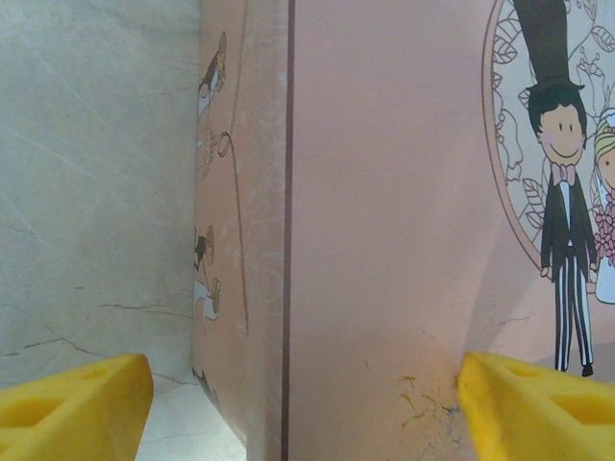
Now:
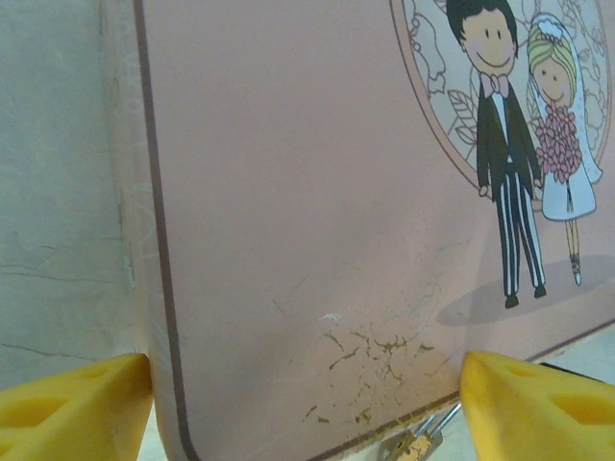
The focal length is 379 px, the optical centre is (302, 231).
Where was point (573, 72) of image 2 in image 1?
out of view
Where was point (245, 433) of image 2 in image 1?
out of view
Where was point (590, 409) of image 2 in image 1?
on the gripper
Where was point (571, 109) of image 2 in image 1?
out of view
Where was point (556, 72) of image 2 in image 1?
out of view
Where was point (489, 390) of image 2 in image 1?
on the gripper
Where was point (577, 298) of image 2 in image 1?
out of view
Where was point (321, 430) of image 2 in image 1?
out of view
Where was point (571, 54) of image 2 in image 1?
out of view
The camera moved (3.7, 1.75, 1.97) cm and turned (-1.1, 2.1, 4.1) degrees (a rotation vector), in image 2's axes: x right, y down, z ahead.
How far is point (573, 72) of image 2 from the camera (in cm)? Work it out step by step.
Match in image 1: out of view, so can't triangulate
Estimated depth ≈ 13.2 cm
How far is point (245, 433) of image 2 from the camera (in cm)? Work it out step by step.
Match in image 1: out of view, so can't triangulate
Estimated depth ≈ 6.8 cm
